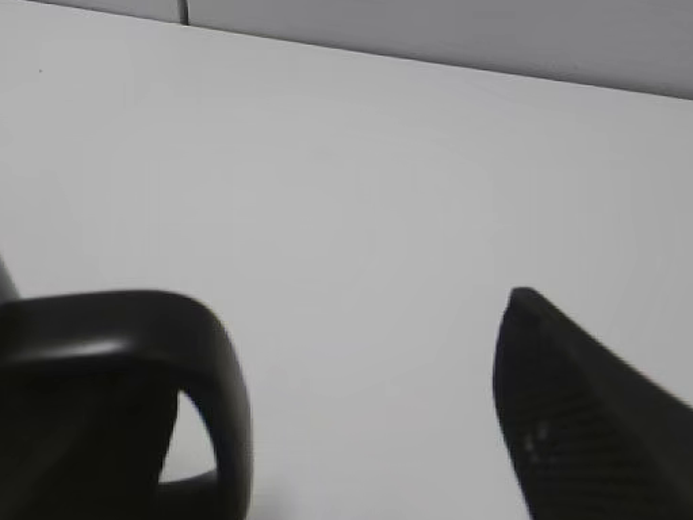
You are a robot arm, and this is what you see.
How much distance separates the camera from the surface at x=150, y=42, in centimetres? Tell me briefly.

31.5 cm, roughly.

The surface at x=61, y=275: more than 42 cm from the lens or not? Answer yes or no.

no

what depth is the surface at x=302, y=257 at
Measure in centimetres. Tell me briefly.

About 20.6 cm.

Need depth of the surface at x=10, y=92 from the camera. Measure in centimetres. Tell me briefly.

The depth is 27.7 cm.

